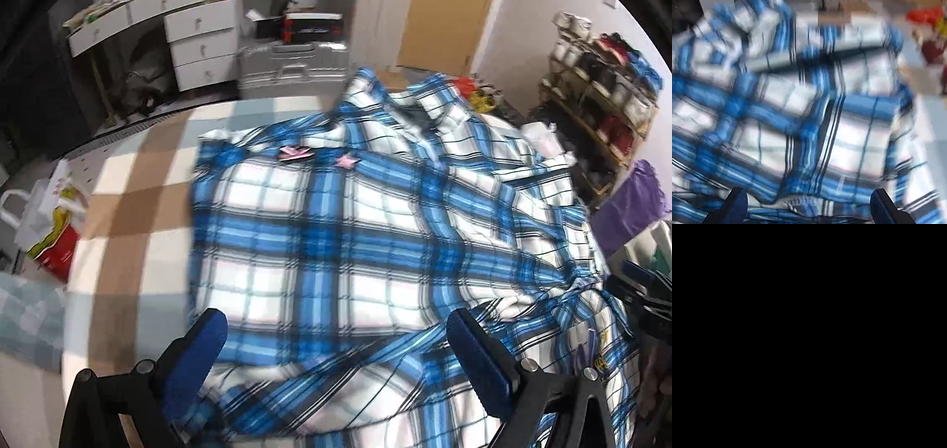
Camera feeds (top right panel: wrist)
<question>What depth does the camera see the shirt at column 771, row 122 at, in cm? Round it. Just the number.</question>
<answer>18</answer>
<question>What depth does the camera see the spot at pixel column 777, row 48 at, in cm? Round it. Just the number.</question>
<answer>24</answer>
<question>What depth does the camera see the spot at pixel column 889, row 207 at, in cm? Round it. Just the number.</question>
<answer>9</answer>
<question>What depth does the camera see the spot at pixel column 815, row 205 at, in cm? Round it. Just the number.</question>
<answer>13</answer>
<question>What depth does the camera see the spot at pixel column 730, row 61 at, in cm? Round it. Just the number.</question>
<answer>26</answer>
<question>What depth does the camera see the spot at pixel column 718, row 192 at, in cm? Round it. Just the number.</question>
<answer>15</answer>
